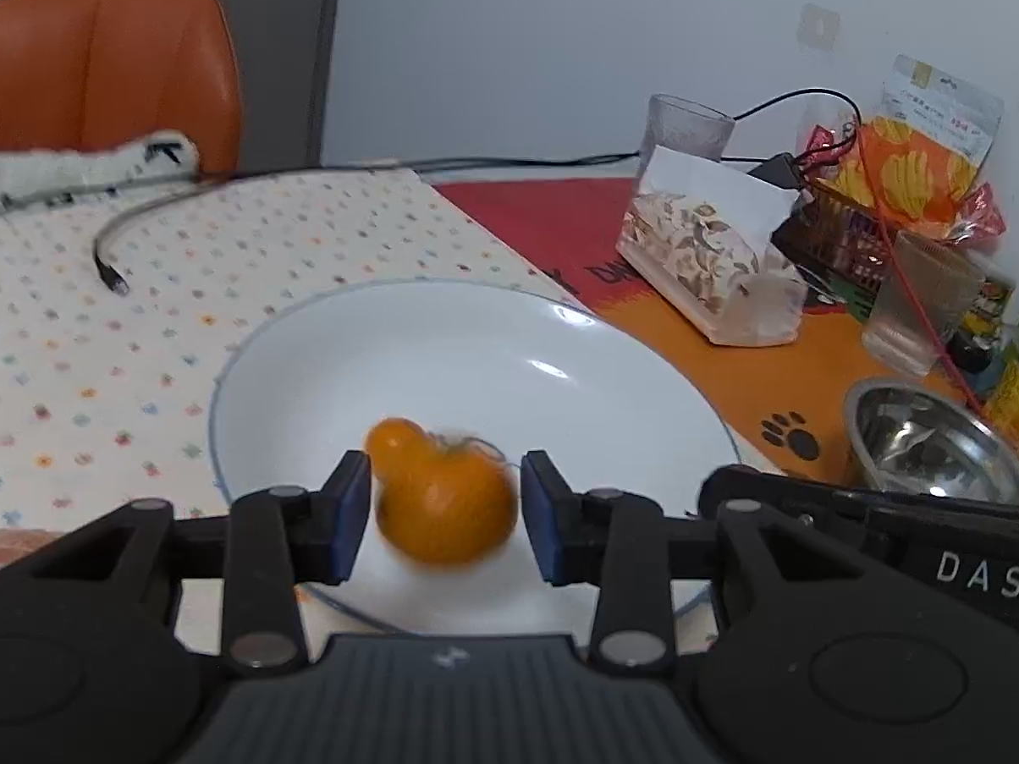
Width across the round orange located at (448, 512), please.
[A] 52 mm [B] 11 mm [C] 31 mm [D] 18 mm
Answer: C
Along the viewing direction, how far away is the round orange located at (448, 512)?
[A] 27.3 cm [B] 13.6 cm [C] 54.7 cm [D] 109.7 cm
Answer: B
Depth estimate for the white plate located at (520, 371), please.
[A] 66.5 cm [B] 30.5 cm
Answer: B
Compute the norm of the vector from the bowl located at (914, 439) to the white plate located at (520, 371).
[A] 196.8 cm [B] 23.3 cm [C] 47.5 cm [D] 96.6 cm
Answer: B
